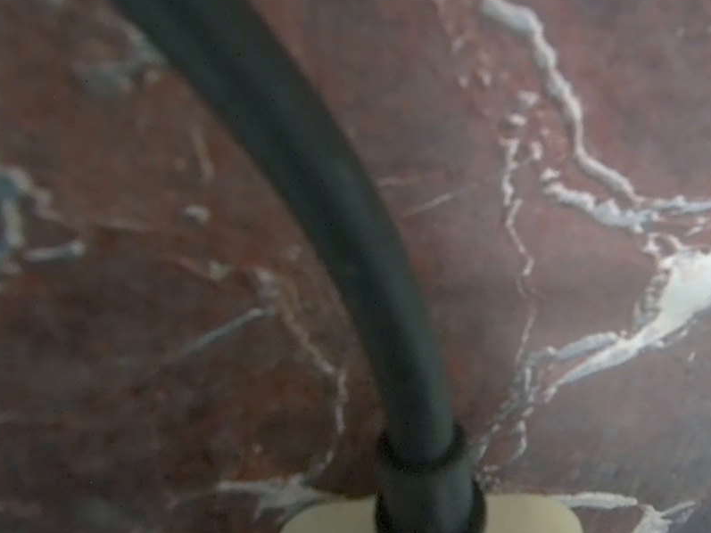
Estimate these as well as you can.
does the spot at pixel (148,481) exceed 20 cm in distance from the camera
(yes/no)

No

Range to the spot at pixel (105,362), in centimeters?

It's about 7.0 cm away.

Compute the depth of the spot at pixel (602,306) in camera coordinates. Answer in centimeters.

Approximately 9.0 cm.

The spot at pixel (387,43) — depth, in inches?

I'd estimate 2.4 in.

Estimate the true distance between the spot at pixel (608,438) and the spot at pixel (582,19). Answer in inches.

roughly 2.9 in

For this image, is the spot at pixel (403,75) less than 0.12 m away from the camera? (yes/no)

Yes

